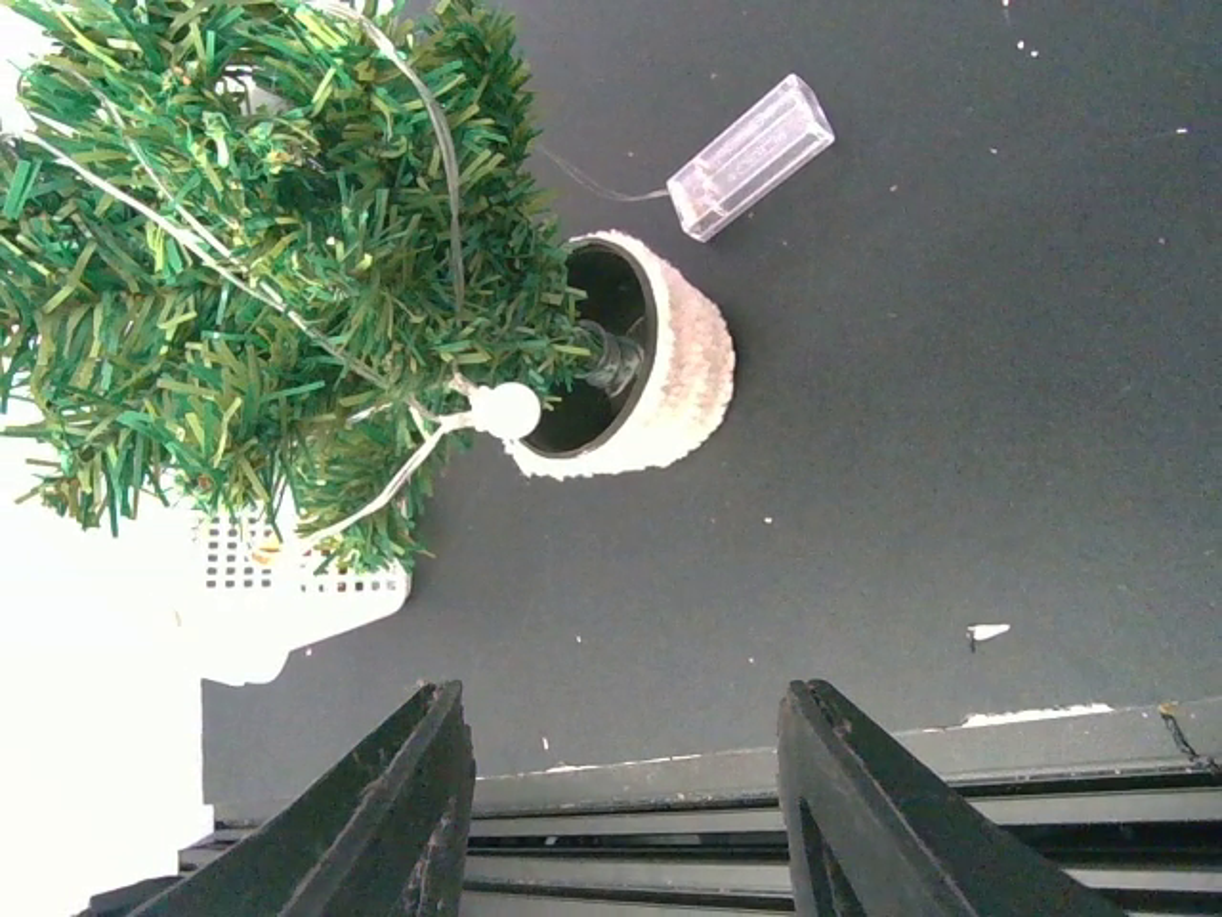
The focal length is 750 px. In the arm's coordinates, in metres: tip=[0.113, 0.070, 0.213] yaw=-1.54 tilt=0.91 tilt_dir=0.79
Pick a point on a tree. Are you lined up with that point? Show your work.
Tree: at (287, 249)
Spot straight below the gripper: (1042, 631)
Gap right in the picture ≈ -0.097 m
Gap up in the picture ≈ 0.093 m
Picture right, in the arm's axes = (cos(yaw), sin(yaw)) = (cos(-1.54), sin(-1.54)) = (0.031, -1.000)
Picture up, in the arm's axes = (-sin(yaw), cos(yaw)) = (1.000, 0.031)
Move = gap right × picture right + gap up × picture up = -0.097 × (0.031, -1.000) + 0.093 × (1.000, 0.031) = (0.090, 0.100) m
Goal = tip + move = (0.113, 0.070) + (0.090, 0.100) = (0.203, 0.170) m
Distance to move = √(0.090² + 0.100²) = 0.135 m
Lined up (within 0.02 m)? 0.135 ≥ 0.02, so no
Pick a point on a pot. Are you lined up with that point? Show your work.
Pot: at (659, 365)
Spot straight below the gripper: (1042, 631)
Gap right in the picture ≈ -0.109 m
Gap up in the picture ≈ 0.099 m
Picture right, in the arm's axes = (cos(yaw), sin(yaw)) = (cos(-1.54), sin(-1.54)) = (0.031, -1.000)
Picture up, in the arm's axes = (-sin(yaw), cos(yaw)) = (1.000, 0.031)
Move = gap right × picture right + gap up × picture up = -0.109 × (0.031, -1.000) + 0.099 × (1.000, 0.031) = (0.096, 0.112) m
Goal = tip + move = (0.113, 0.070) + (0.096, 0.112) = (0.209, 0.182) m
Distance to move = √(0.096² + 0.112²) = 0.148 m
Lined up (within 0.02 m)? 0.148 ≥ 0.02, so no
